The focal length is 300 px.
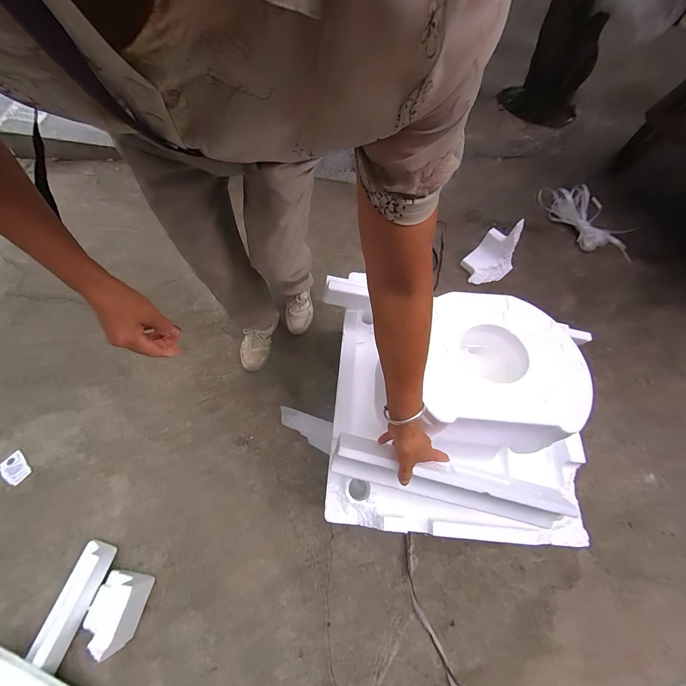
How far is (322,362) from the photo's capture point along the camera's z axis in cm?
103.0

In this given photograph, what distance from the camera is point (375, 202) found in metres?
0.252

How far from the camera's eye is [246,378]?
0.975 meters

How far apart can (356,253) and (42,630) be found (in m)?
1.337

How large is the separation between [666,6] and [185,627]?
2.482 metres

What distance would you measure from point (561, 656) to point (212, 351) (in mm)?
1238

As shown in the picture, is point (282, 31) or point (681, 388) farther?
point (681, 388)

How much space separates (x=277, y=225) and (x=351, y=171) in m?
1.122

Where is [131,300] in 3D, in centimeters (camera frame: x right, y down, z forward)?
(-25.7, -5.1, 36.2)

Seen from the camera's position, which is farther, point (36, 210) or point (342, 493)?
point (342, 493)

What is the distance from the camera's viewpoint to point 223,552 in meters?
0.756

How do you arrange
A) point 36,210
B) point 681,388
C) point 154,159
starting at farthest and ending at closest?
1. point 681,388
2. point 154,159
3. point 36,210

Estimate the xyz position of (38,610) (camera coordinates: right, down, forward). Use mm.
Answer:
(-708, 624, 692)

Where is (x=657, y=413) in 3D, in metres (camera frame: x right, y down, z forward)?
(0.997, 0.223, 0.943)

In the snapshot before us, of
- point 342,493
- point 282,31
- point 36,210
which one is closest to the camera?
point 282,31

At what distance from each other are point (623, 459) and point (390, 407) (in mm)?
948

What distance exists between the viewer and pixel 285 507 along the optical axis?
2.671ft

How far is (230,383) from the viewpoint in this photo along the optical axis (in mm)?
969

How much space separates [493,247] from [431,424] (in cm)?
88.0

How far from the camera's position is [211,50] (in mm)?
178

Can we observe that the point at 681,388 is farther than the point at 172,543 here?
Yes

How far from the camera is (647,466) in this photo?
903mm

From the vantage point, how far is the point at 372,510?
625mm
